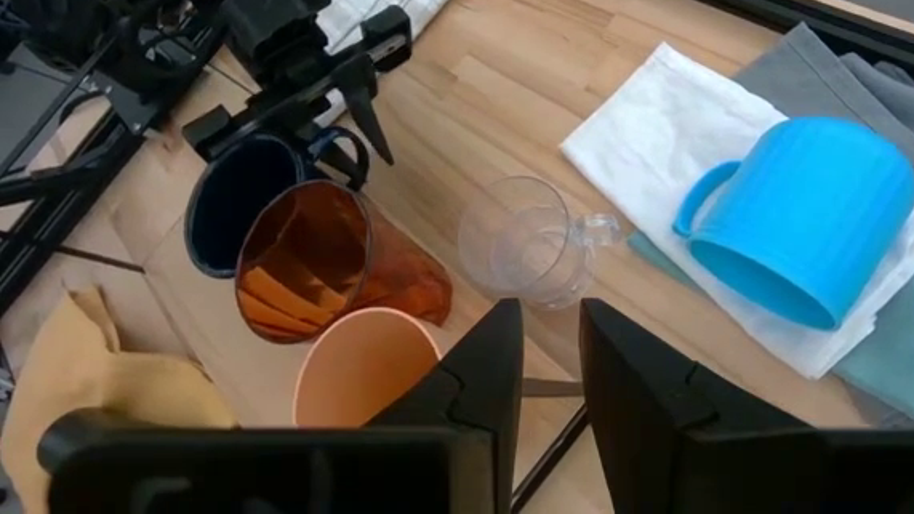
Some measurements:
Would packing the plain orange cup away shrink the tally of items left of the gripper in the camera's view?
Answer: yes
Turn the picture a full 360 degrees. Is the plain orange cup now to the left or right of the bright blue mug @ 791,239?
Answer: left
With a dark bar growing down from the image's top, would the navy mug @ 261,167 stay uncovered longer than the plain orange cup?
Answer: no
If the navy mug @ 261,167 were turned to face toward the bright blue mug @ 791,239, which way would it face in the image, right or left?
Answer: right
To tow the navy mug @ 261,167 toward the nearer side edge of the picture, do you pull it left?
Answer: yes
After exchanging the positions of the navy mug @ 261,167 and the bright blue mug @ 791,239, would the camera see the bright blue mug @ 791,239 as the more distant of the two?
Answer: yes
